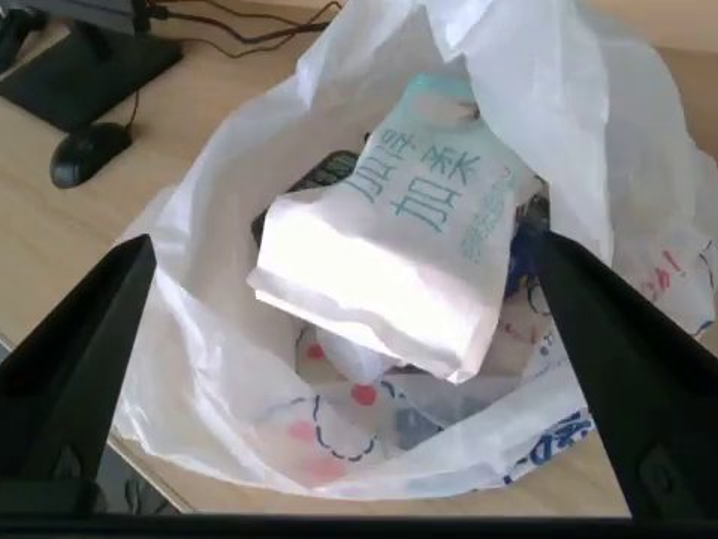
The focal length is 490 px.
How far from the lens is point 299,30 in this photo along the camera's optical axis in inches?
20.01

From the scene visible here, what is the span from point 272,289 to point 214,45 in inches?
17.44

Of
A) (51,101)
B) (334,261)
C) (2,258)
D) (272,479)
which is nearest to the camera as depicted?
(334,261)

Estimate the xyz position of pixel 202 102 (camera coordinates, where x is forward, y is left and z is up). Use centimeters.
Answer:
(45.4, 14.9, 15.8)

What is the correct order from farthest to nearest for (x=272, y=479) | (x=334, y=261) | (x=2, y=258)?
1. (x=2, y=258)
2. (x=272, y=479)
3. (x=334, y=261)

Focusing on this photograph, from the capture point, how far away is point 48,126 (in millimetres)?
474

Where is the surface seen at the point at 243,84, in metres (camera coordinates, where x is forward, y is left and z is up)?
(0.462, 0.111, 0.177)

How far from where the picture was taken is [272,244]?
16.9cm

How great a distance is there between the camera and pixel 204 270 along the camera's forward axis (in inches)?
8.18

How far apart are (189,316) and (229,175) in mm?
65

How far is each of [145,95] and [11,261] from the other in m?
0.219

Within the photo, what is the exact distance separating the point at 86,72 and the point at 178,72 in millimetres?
112

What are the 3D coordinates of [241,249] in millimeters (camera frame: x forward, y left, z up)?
(227, 55, 9)

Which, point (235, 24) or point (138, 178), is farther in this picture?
point (235, 24)

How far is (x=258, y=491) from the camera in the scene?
0.239 m

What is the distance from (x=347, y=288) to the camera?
0.162 metres

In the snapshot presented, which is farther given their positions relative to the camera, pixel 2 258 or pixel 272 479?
pixel 2 258

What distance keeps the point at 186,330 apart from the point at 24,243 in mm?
263

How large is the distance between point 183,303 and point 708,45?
0.446 meters

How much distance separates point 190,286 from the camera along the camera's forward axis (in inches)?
7.91

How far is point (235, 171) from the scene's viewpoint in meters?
0.216

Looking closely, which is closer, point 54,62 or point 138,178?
point 138,178

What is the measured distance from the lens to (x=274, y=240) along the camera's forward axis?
0.551 feet
